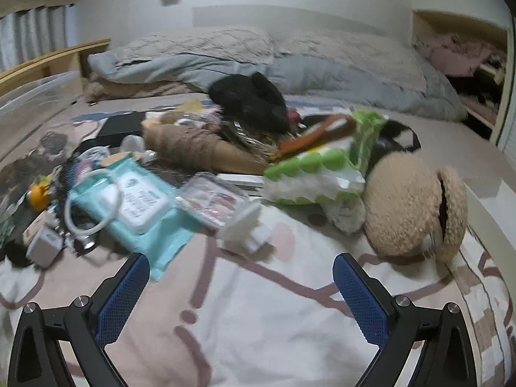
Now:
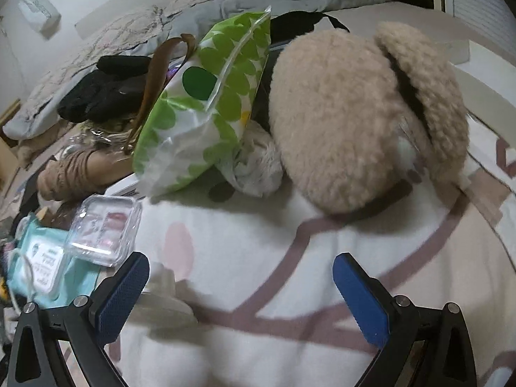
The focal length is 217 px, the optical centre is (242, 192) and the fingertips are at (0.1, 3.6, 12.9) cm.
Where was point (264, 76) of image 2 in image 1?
[370, 161]
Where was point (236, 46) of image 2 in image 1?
[365, 135]
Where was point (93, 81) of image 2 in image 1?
[242, 86]
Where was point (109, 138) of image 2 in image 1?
[253, 141]
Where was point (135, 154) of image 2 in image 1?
[280, 167]
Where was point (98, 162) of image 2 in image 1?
[226, 150]
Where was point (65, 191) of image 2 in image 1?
[178, 153]
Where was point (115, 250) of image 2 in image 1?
[221, 221]
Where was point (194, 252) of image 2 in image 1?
[295, 248]
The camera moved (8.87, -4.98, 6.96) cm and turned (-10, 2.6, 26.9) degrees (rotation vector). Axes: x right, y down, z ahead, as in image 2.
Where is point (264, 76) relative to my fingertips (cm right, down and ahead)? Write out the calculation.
Same point in image 1: (370, 161)
Lens distortion: too large to triangulate
Depth ≈ 16.9 cm
Right of the camera ≈ 1.9 cm
Down from the camera ≈ -10.1 cm
From the fingertips = (right, down, depth) - fingertips = (1.9, -10.1, 16.9) - (0.1, 3.6, 12.9) = (1.8, -13.7, 4.0) cm
If I closed now, would that point be between the fingertips? no
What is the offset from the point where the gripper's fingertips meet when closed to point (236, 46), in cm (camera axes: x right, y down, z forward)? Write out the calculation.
Same point in image 1: (365, 135)
Lens distortion: too large to triangulate
Depth ≈ 14.4 cm
Right of the camera ≈ -0.4 cm
Down from the camera ≈ -11.5 cm
From the fingertips = (right, down, depth) - fingertips = (-0.4, -11.5, 14.4) - (0.1, 3.6, 12.9) = (-0.5, -15.1, 1.5) cm
If I closed now, would that point be between the fingertips? no
